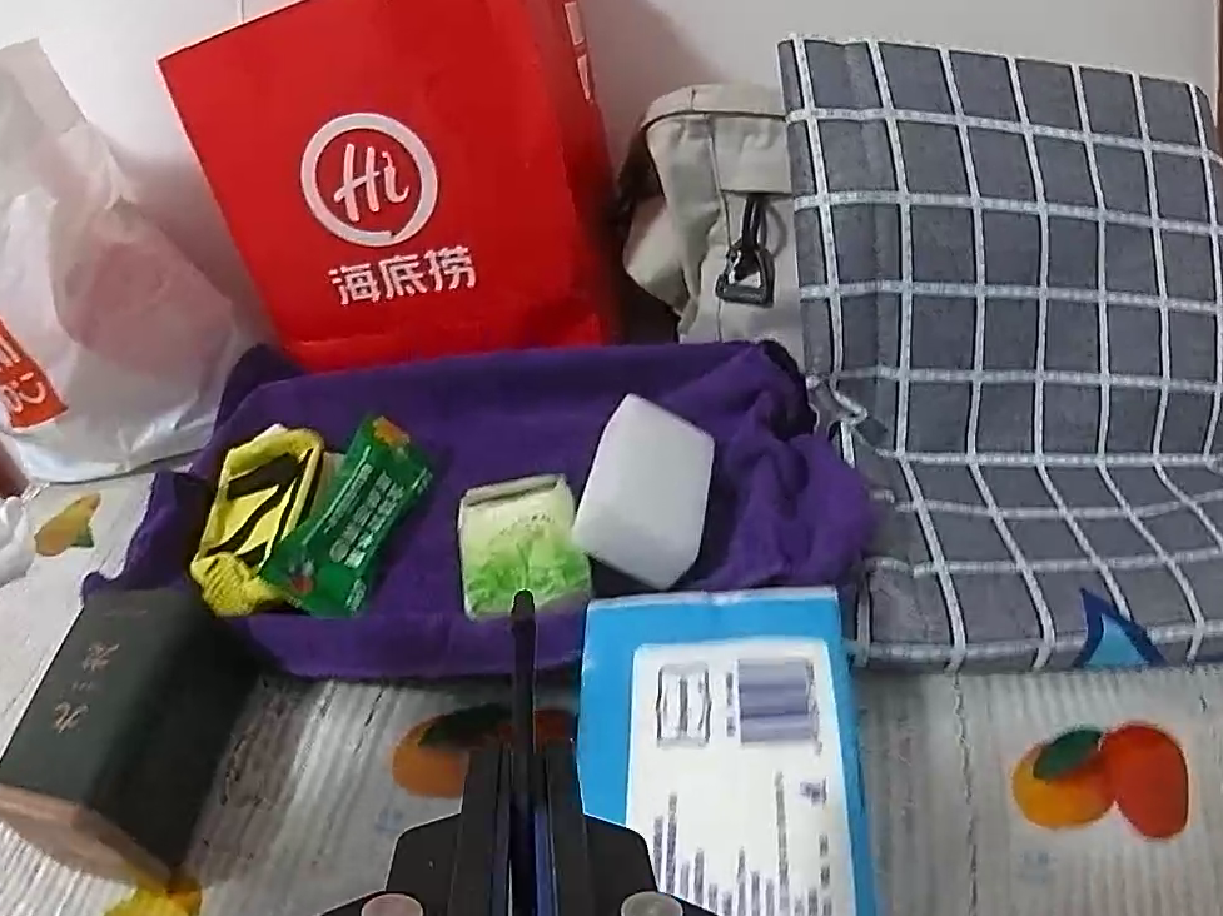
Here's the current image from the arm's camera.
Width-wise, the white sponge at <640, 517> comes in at 5.3 cm.
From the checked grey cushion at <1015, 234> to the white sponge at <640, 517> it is 23.5 cm.
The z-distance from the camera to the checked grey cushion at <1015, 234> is 28.9 cm.
